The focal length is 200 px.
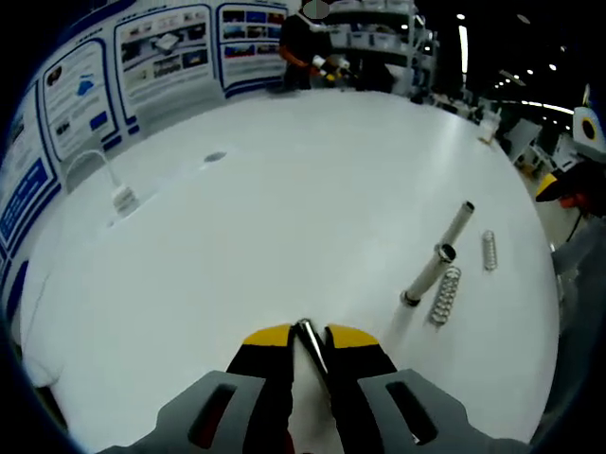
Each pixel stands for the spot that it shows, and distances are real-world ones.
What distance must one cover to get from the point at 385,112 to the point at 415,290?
0.706 m

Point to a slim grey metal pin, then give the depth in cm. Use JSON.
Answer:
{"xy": [311, 349], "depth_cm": 10.5}

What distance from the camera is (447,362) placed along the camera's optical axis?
0.304 ft

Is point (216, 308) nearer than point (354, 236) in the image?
Yes

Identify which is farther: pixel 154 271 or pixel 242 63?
pixel 242 63

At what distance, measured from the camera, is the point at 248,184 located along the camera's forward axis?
0.784 ft

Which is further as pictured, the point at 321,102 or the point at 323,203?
the point at 321,102

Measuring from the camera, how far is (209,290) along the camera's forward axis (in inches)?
5.49

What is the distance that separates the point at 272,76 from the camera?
1.851 meters

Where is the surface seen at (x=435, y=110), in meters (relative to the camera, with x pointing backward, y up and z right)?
(-0.914, 0.777, 0.821)

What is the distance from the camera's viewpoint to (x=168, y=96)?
21.25 inches

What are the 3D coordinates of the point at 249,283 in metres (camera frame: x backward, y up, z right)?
(-0.145, -0.039, -0.043)

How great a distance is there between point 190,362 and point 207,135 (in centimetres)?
47.9

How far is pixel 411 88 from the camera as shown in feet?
5.166

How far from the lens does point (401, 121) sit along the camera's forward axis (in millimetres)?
505

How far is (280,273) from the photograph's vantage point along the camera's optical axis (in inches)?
5.96

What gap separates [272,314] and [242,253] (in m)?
0.062

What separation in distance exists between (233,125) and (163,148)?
0.203 m
